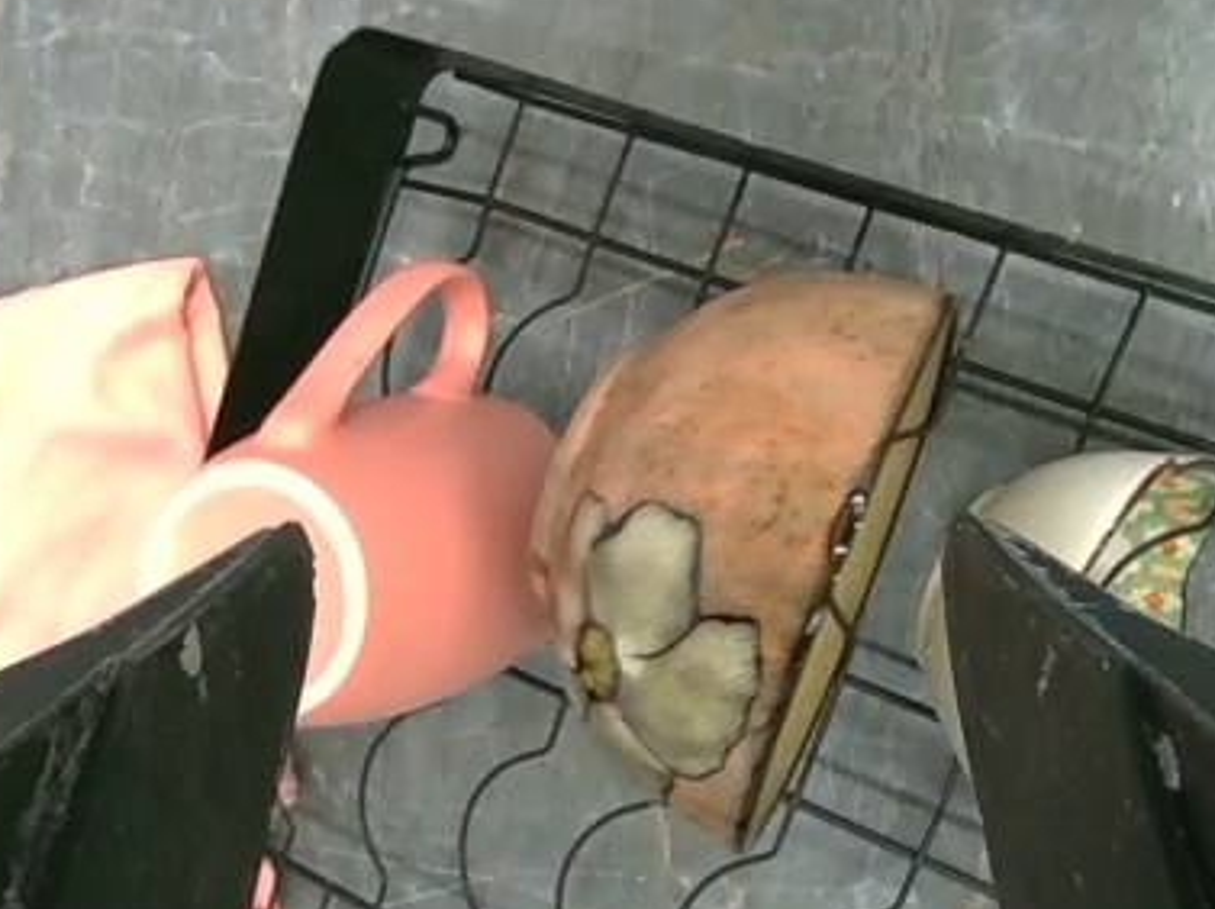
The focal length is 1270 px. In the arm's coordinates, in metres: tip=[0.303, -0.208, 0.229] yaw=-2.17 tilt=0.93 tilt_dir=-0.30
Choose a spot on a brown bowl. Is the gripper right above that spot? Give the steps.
Brown bowl: pixel (733, 469)
Spot straight below the gripper: (801, 492)
Offset right in the picture ≈ -0.013 m
Offset up in the picture ≈ 0.005 m
Picture right, in the arm's axes = (cos(yaw), sin(yaw)) = (cos(-2.17), sin(-2.17)) = (-0.564, -0.826)
Picture up, in the arm's axes = (-sin(yaw), cos(yaw)) = (0.826, -0.564)
Move = offset right × picture right + offset up × picture up = -0.013 × (-0.564, -0.826) + 0.005 × (0.826, -0.564) = (0.011, 0.008) m
Goal = tip + move = (0.303, -0.208) + (0.011, 0.008) = (0.314, -0.200) m
Distance to move = √(0.011² + 0.008²) = 0.014 m
Lined up (within 0.02 m)? 0.014 < 0.02, so yes
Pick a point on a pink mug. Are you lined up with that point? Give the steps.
Pink mug: pixel (410, 491)
Spot straight below the gripper: (801, 492)
Offset right in the picture ≈ -0.095 m
Offset up in the picture ≈ -0.004 m
Picture right, in the arm's axes = (cos(yaw), sin(yaw)) = (cos(-2.17), sin(-2.17)) = (-0.564, -0.826)
Picture up, in the arm's axes = (-sin(yaw), cos(yaw)) = (0.826, -0.564)
Move = offset right × picture right + offset up × picture up = -0.095 × (-0.564, -0.826) + (-0.004) × (0.826, -0.564) = (0.050, 0.081) m
Goal = tip + move = (0.303, -0.208) + (0.050, 0.081) = (0.353, -0.127) m
Distance to move = √(0.050² + 0.081²) = 0.095 m
Lined up (within 0.02 m)? 0.095 ≥ 0.02, so no
